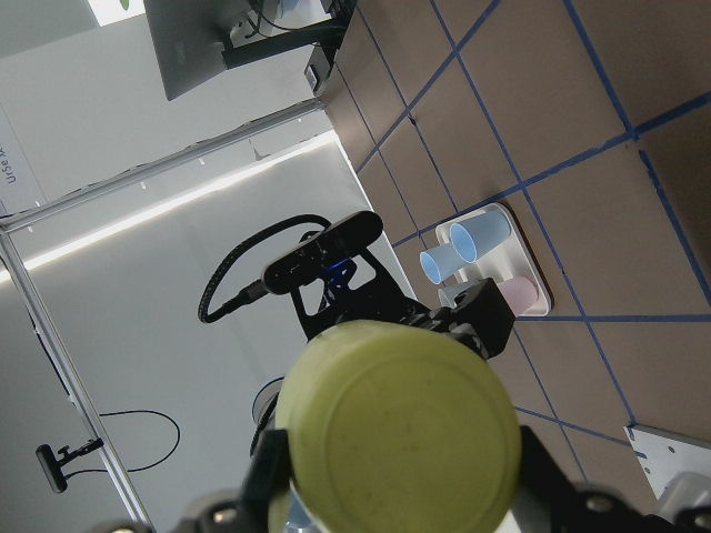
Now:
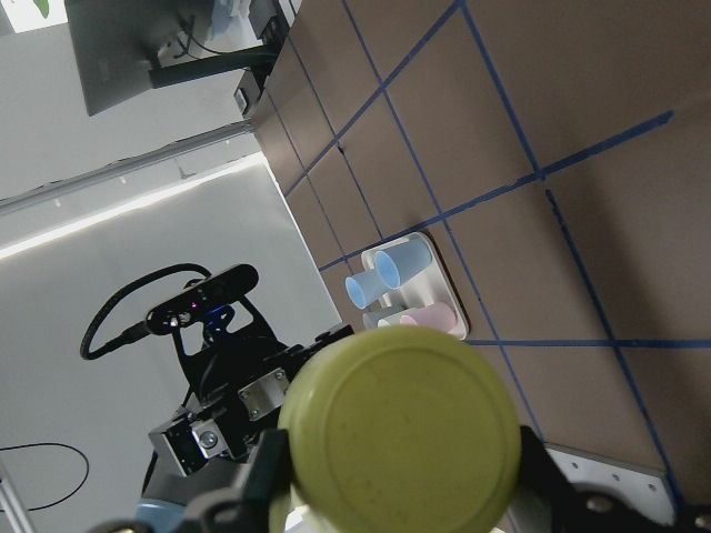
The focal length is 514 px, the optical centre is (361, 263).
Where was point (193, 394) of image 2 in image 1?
moved
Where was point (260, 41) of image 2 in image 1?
[329, 15]
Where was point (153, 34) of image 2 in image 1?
[225, 15]
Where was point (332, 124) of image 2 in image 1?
[404, 95]
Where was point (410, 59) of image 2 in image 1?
[486, 18]
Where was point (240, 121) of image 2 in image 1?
[311, 98]
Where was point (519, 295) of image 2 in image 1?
[607, 268]
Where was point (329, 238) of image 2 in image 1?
[402, 213]
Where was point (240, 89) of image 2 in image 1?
[310, 66]
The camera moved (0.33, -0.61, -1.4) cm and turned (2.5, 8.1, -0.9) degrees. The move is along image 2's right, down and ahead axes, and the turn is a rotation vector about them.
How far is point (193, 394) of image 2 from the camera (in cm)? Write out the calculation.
In image 1: it moved, so can't triangulate
Estimated depth: about 33.8 cm
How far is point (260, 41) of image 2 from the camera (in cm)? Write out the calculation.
In image 1: (329, 15)
Lens distortion: small
With the camera's turn undone = (329, 15) rotated by (-2.5, -8.1, 0.9) degrees = (260, 37)
Disparity in y = 37 - 41 = -4 px, too small to triangulate
Estimated depth: about 124.4 cm
